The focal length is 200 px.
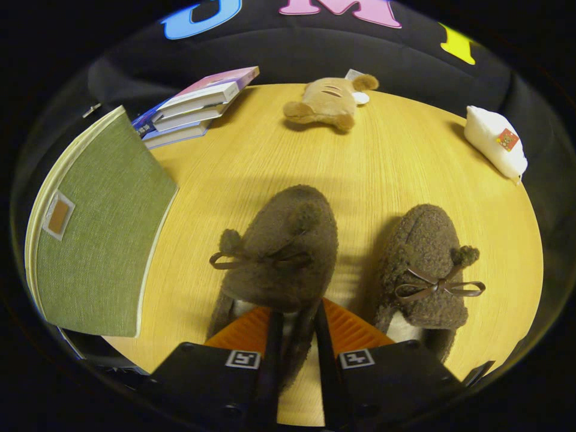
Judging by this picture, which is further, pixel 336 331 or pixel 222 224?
pixel 222 224

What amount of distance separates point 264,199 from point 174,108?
29.0cm

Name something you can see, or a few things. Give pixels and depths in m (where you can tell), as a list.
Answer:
- white pouch (495, 140)
- tan plush toy (326, 103): 0.265 m
- green fabric storage box (98, 222)

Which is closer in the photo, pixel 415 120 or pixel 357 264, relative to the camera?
pixel 357 264

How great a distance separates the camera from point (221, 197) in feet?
0.828

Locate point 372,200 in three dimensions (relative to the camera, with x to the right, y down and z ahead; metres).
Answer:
(0.100, -0.022, 0.217)

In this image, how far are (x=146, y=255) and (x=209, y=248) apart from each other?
0.330 ft

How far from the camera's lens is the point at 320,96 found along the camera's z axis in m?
0.267

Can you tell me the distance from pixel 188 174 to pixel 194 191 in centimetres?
5.6

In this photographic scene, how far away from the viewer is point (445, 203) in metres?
0.198

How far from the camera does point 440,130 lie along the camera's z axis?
0.940ft

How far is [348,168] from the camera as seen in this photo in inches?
9.76

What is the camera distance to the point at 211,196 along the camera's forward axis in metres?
0.257

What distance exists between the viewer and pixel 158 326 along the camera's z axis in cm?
16.7

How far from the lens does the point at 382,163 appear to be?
0.246 m

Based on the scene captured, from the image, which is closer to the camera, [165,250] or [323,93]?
[165,250]

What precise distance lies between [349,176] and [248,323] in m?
0.219

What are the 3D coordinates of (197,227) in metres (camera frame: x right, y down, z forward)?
(-0.117, 0.015, 0.234)
